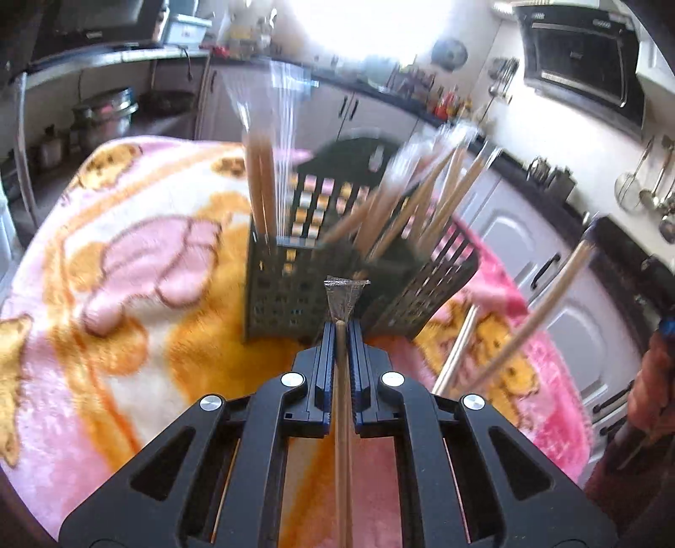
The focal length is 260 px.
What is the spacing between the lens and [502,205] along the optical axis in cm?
71.0

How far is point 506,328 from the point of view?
33.0cm

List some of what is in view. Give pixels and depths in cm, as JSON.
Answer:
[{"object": "dark green perforated utensil holder", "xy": [291, 291], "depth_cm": 17.1}]

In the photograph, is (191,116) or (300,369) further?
(191,116)

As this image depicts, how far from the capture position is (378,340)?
24.4 centimetres

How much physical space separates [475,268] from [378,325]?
0.100 meters

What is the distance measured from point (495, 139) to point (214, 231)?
1806 millimetres

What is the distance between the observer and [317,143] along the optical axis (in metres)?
1.386

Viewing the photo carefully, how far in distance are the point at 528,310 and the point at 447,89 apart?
190.9cm

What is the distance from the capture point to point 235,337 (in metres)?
0.198

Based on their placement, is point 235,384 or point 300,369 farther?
point 235,384

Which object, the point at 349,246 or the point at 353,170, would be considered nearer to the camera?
the point at 349,246

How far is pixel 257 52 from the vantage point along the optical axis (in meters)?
1.156

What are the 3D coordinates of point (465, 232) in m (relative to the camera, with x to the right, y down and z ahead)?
(0.112, -0.032, 0.205)

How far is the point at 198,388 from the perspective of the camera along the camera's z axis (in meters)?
0.157

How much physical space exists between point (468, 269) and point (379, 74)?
1.938m

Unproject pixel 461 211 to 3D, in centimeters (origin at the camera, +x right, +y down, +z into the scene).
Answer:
(48.7, -22.6, 92.1)

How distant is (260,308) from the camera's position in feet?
0.583
